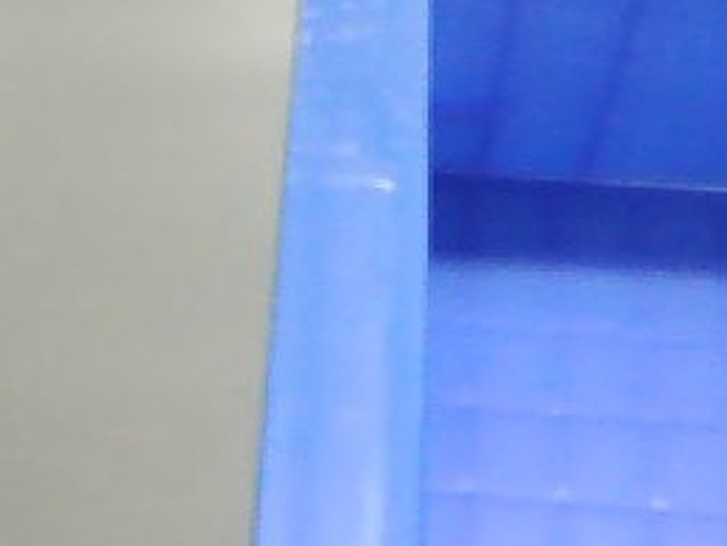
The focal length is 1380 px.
Could you estimate how far the point at (582, 418) is from the camera? Tell me briefly.
=> It's about 31.3 centimetres away.
i need the depth for the point at (364, 141)
Tell me briefly.
=> It's roughly 17.1 centimetres from the lens.
I'd like to know which is nearer the camera: the point at (580, 261) or the point at (350, 407). Tell me briefly.
=> It looks like the point at (350, 407) is nearer.
